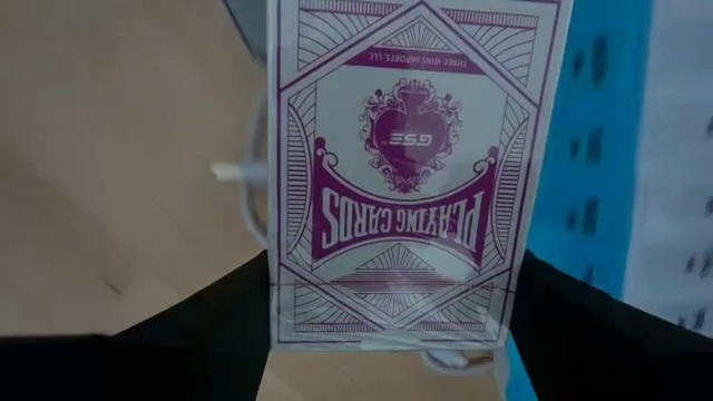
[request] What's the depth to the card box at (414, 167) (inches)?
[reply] 3.1 inches
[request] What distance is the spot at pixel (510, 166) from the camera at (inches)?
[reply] 3.2 inches
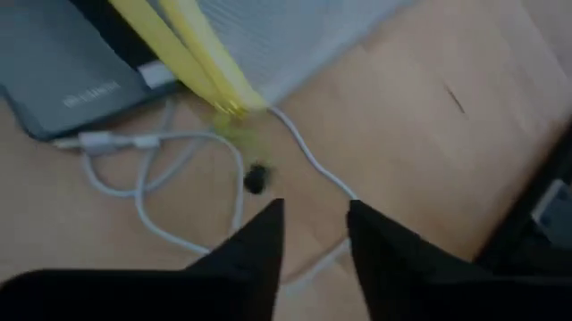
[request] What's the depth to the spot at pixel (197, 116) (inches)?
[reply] 7.5 inches
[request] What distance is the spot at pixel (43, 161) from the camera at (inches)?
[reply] 6.5 inches
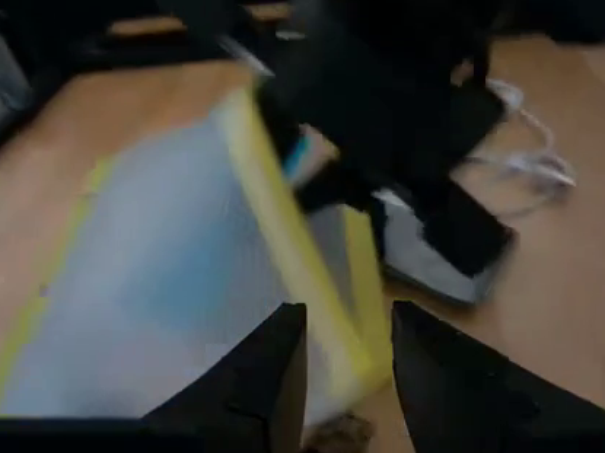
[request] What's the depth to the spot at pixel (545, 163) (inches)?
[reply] 14.5 inches
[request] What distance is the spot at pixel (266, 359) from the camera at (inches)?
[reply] 2.9 inches
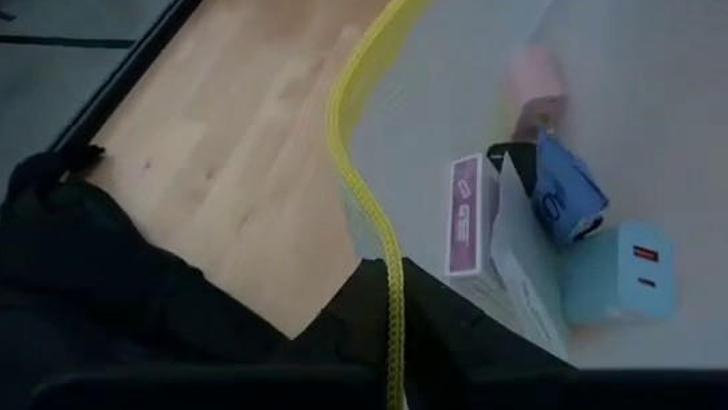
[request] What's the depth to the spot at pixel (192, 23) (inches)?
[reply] 20.3 inches
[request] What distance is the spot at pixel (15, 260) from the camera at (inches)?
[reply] 11.2 inches
